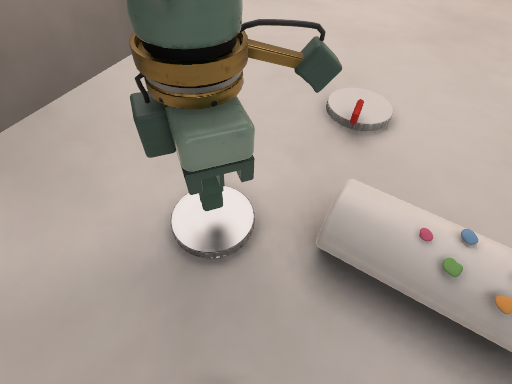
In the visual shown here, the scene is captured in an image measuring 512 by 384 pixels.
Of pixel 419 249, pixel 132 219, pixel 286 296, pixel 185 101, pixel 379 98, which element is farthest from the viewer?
pixel 379 98

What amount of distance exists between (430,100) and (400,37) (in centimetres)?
27.2

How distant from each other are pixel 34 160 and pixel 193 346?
327 mm

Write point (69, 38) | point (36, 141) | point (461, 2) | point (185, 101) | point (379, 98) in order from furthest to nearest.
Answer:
point (69, 38)
point (461, 2)
point (379, 98)
point (36, 141)
point (185, 101)

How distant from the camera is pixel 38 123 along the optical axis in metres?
0.428

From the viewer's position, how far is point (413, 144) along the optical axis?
425 mm

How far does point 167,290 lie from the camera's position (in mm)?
273

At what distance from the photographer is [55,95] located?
1.669 m

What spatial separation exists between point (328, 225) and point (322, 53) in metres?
0.143

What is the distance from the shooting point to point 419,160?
0.403m

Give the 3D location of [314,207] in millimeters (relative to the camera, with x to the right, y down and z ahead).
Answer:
(71, 19, 343)

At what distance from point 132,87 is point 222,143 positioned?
417 mm

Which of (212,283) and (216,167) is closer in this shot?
(216,167)

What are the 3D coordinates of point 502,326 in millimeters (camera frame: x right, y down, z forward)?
(186, 101, 214)

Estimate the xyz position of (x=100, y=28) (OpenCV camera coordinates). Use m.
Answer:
(-0.977, -1.027, 1.785)

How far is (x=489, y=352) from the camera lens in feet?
0.811

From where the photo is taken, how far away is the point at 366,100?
47.2 cm

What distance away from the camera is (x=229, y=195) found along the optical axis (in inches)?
13.19

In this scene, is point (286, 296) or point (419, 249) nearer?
point (419, 249)

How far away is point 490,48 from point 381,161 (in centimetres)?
53.0

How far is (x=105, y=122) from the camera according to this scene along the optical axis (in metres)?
0.435

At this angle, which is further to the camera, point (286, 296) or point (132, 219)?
point (132, 219)

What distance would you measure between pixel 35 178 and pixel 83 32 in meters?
1.796
